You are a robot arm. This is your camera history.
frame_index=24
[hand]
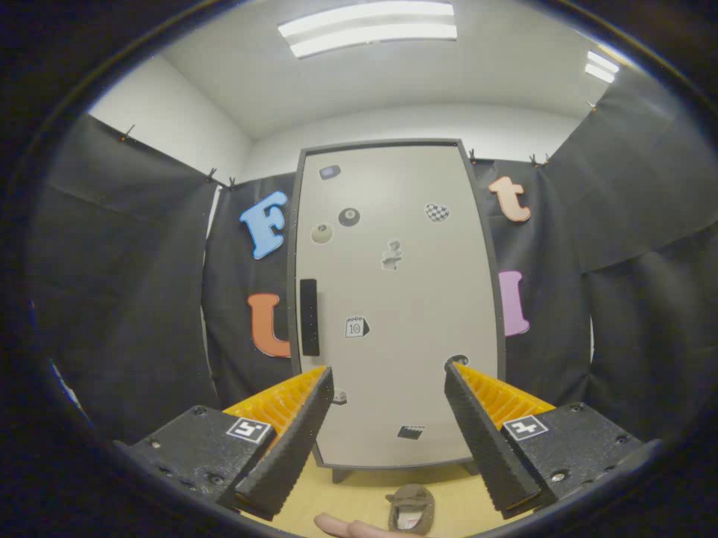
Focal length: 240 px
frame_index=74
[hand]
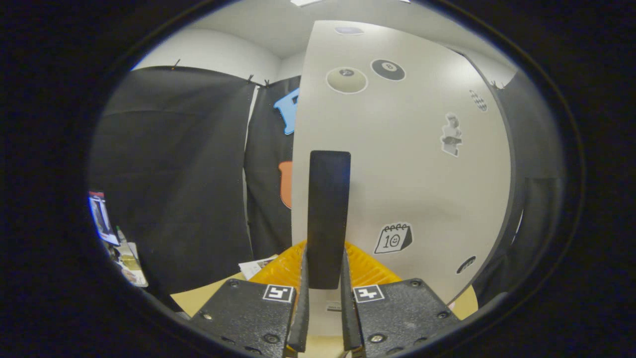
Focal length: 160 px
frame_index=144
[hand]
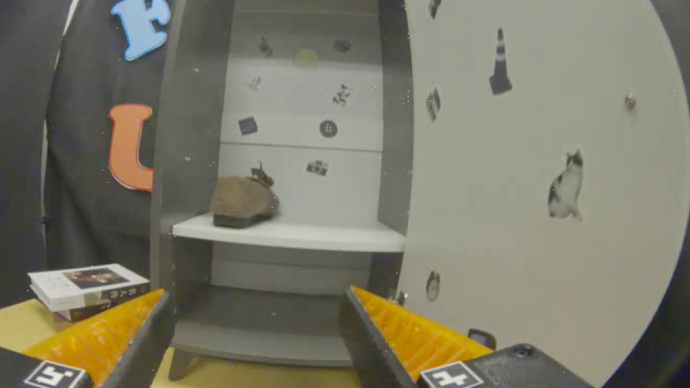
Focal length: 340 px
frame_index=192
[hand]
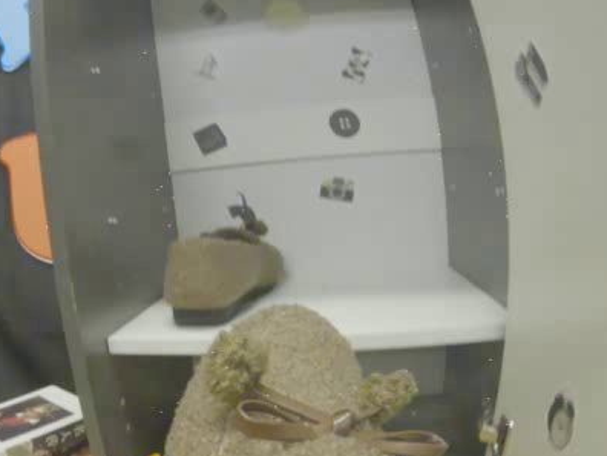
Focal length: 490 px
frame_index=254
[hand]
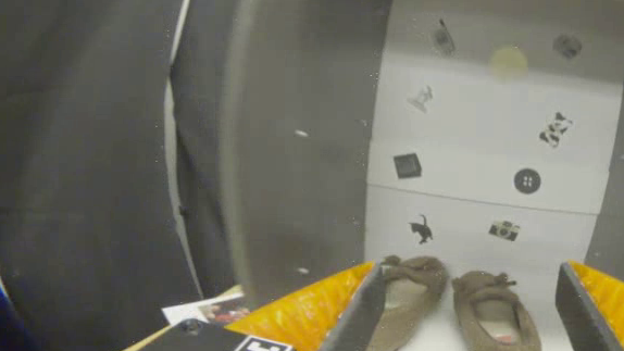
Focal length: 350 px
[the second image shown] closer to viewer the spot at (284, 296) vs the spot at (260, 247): spot at (284, 296)
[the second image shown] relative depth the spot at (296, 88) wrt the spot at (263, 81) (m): -0.140
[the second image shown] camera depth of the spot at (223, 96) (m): 0.767
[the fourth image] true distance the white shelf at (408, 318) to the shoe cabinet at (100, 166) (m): 0.310
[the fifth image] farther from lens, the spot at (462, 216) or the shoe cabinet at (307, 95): spot at (462, 216)
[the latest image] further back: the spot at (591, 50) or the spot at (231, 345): spot at (591, 50)
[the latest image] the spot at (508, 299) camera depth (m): 0.334
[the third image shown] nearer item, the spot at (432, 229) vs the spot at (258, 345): spot at (432, 229)
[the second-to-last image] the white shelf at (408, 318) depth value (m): 0.413
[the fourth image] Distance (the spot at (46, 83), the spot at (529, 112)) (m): 0.350
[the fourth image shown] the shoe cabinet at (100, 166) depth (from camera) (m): 0.411
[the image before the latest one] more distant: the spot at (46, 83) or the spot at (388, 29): spot at (388, 29)
